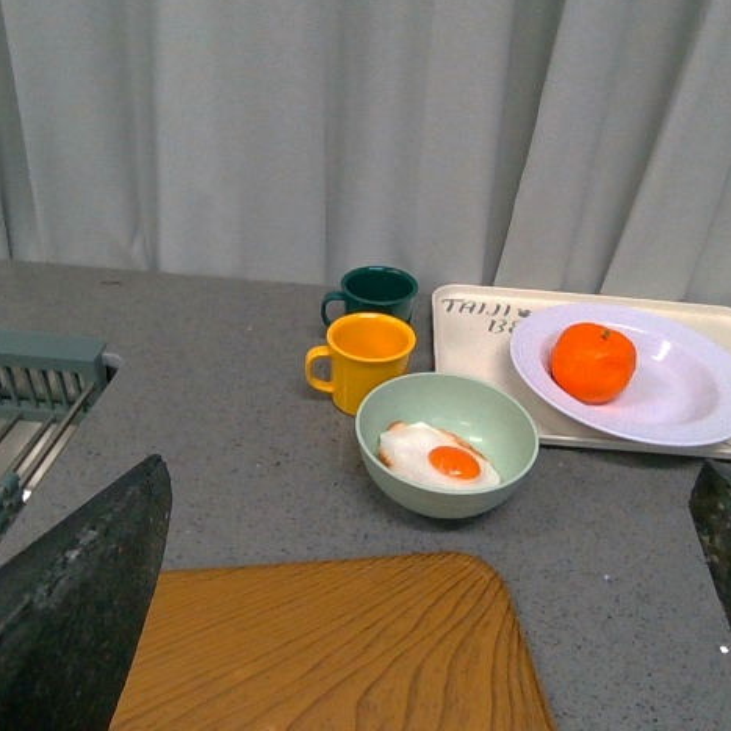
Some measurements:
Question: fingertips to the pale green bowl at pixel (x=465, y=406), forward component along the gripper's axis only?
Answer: 35.0 centimeters

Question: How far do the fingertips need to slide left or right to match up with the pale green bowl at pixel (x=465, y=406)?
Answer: 7.0 centimeters to the right

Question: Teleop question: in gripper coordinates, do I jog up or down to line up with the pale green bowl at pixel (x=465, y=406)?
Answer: down

